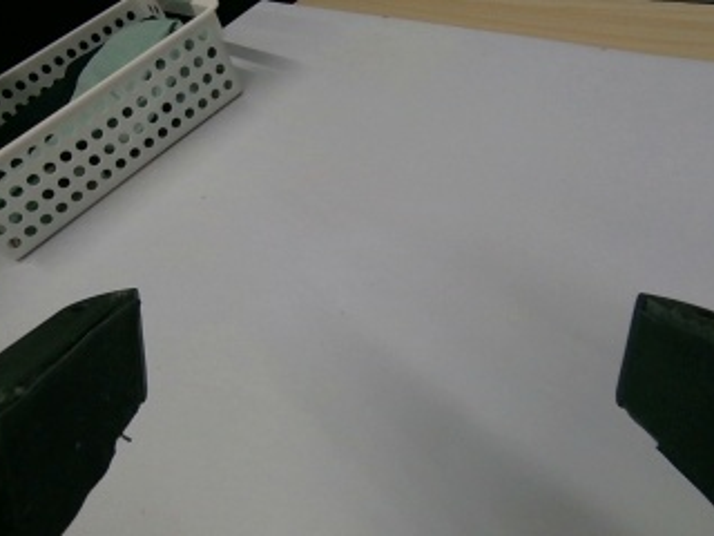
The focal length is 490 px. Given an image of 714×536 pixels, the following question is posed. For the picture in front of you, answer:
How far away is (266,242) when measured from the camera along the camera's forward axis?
0.30 meters

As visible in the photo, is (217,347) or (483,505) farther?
(217,347)

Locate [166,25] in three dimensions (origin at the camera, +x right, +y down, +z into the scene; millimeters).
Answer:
(-149, -189, 368)

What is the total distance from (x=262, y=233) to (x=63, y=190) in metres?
0.18

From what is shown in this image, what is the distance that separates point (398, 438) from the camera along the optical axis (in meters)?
0.20

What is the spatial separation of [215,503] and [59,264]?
0.24 m

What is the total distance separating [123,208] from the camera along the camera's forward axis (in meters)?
0.37

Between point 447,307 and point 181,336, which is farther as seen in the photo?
point 181,336

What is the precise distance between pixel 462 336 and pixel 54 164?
1.043ft

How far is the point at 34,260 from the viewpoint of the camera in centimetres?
35.8

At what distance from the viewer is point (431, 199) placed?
0.904ft

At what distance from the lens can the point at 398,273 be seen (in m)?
0.25

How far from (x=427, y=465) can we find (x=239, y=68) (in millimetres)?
413

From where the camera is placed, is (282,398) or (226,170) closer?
(282,398)

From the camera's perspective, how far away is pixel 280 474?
0.20 m

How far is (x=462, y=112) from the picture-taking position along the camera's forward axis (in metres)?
0.32

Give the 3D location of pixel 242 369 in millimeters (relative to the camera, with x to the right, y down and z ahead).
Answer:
(-58, 51, 241)

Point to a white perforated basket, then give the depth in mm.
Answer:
[94, 121], 351 mm
